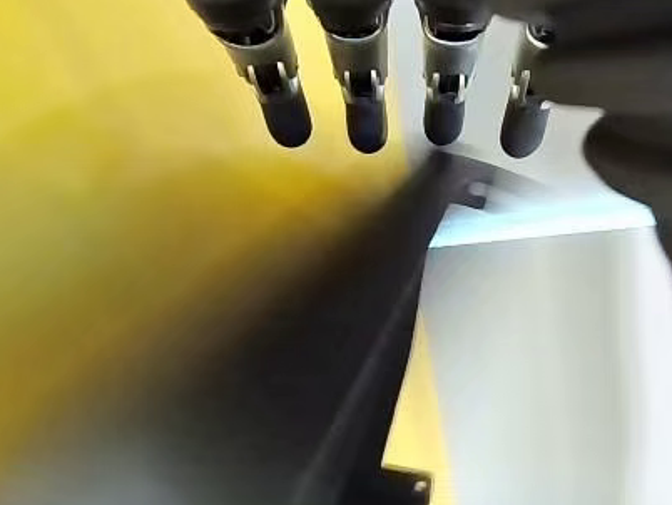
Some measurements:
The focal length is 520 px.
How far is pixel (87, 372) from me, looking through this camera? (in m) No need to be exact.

0.21 m

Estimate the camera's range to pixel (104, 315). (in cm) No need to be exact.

21 cm

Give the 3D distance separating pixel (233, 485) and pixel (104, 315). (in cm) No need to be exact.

10 cm

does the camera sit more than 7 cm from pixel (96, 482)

Yep

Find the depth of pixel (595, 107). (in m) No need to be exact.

0.07 m

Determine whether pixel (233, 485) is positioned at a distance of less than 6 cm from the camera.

Nope

